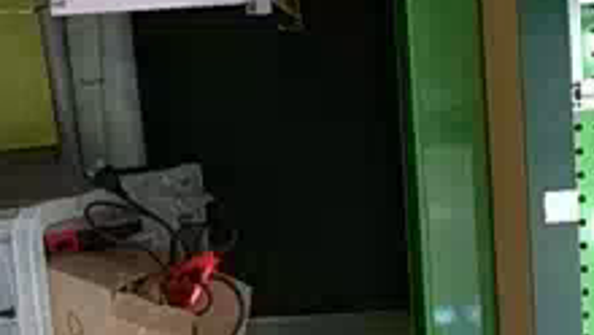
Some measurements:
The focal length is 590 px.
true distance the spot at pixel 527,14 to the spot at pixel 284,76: 97.7 cm
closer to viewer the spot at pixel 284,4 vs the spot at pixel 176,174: the spot at pixel 284,4
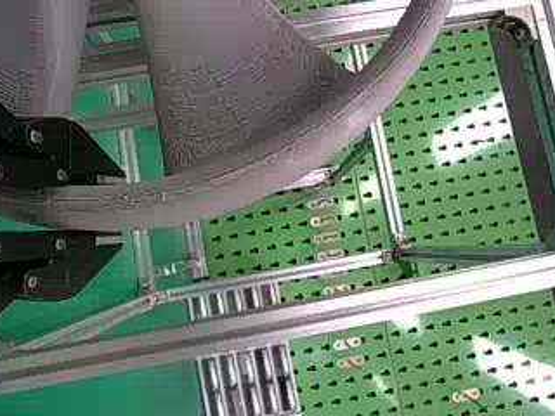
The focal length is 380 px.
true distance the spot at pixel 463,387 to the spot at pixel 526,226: 50.0 cm
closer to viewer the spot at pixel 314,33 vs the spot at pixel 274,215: the spot at pixel 314,33
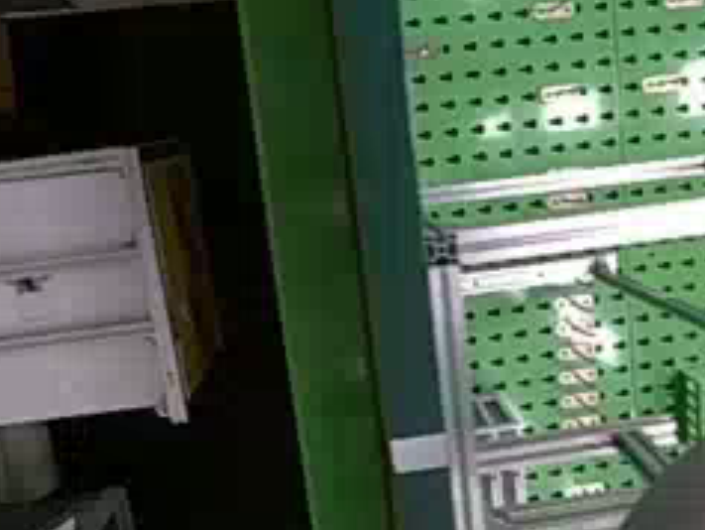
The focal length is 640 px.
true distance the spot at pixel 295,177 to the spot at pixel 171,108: 84.1 cm
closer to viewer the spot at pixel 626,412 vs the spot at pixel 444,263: the spot at pixel 444,263
